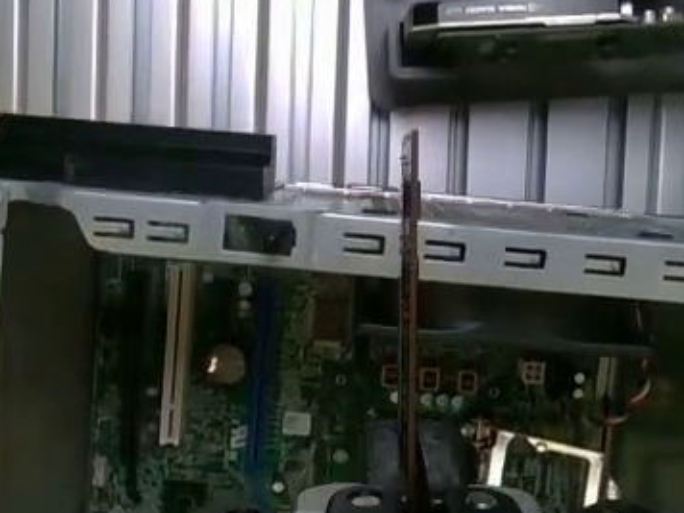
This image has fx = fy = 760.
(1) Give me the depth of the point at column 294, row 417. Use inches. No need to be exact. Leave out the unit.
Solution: 15
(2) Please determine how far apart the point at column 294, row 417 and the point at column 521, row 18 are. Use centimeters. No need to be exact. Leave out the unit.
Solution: 21
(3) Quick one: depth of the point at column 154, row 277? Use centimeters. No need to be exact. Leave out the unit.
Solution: 37
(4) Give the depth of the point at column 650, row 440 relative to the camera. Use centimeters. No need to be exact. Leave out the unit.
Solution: 33
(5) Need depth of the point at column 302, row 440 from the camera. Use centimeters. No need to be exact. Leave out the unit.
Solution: 38
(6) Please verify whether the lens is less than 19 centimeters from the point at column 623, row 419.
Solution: No
